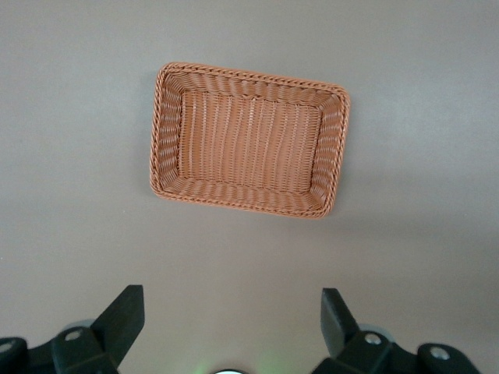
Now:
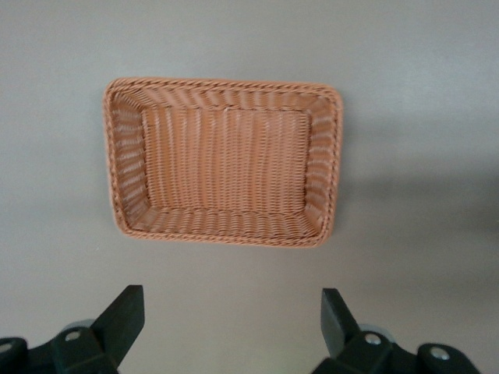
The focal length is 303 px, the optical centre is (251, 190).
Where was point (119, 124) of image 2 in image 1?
[165, 100]
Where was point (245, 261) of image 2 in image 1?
[255, 232]
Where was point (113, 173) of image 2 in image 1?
[155, 140]
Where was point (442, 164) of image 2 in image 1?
[424, 162]
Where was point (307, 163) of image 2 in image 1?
[316, 150]
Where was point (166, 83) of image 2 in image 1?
[210, 70]
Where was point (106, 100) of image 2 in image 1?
[159, 78]
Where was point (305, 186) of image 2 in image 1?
[312, 170]
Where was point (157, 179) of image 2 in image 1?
[188, 153]
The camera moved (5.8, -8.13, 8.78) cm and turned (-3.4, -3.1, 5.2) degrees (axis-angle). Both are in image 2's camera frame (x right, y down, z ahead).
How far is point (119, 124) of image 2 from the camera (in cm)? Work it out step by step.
Match in image 1: (165, 100)
Lens distortion: small
With the camera's turn undone = (165, 100) rotated by (3.4, 3.1, -5.2) degrees = (172, 89)
Parallax in x = 172 - 119 = 53 px
Pixels from centre = 172 - 251 = -79 px
Depth = (focal length · move right - pixels from centre · move ahead) / parallax = (303 · 5.8 - (-79) · 8.78) / 53 = (1757.4 - (-693.62)) / 53 = 2451.02 / 53 = 46.2 cm
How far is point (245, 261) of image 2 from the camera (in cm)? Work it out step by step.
Match in image 1: (255, 232)
Lens distortion: small
With the camera's turn undone = (255, 232) rotated by (3.4, 3.1, -5.2) degrees = (274, 213)
Parallax in y = 213 - 261 = -48 px
Pixels from centre = 213 - 190 = 23 px
Depth = (focal length · move down - pixels from centre · move ahead) / parallax = (303 · (-8.13) - 23 · 8.78) / (-48) = (-2463.39 - 201.94) / (-48) = -2665.33 / (-48) = 55.5 cm
